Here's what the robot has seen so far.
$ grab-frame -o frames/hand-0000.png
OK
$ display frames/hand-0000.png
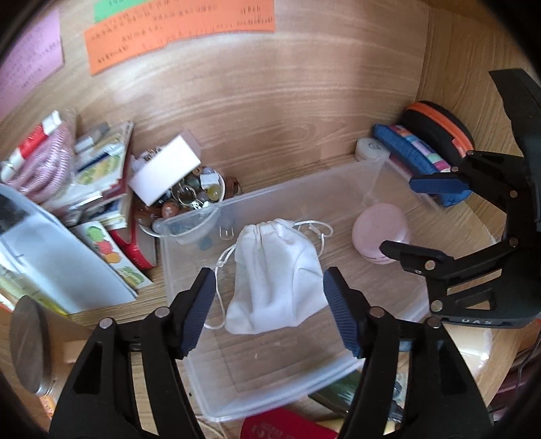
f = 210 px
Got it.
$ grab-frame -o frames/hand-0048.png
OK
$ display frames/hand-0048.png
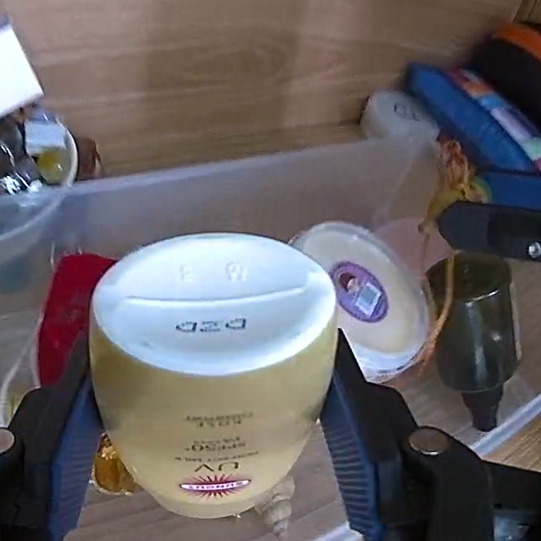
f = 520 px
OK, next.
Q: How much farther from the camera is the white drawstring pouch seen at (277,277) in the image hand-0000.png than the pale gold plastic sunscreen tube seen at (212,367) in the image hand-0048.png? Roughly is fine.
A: 3 inches
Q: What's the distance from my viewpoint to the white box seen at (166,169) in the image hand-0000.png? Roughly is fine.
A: 7 inches
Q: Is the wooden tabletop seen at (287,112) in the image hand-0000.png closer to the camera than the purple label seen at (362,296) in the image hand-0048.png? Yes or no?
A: No
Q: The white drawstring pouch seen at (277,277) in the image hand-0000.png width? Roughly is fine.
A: 3 inches
